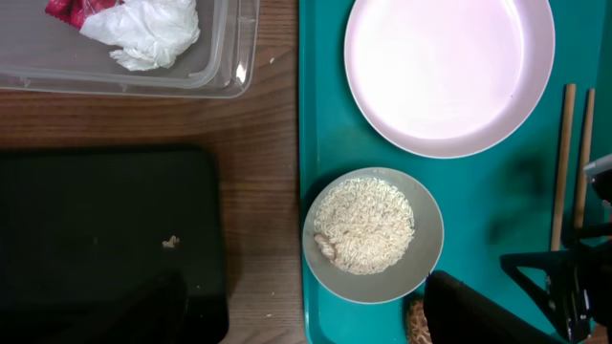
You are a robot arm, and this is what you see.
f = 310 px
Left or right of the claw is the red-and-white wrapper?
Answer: left
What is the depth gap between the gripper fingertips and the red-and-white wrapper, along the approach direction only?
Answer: 187 mm
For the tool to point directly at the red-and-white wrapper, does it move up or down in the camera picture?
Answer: up
